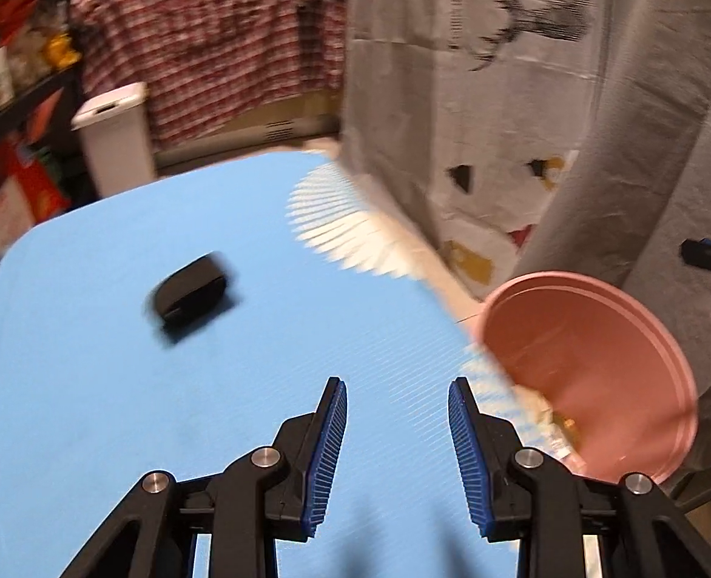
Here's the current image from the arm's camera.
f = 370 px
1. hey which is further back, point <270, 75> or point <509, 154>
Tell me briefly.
My answer is point <270, 75>.
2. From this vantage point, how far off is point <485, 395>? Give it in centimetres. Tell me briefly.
Looks like 22.2 centimetres.
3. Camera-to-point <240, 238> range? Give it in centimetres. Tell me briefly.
It's 34.0 centimetres away.
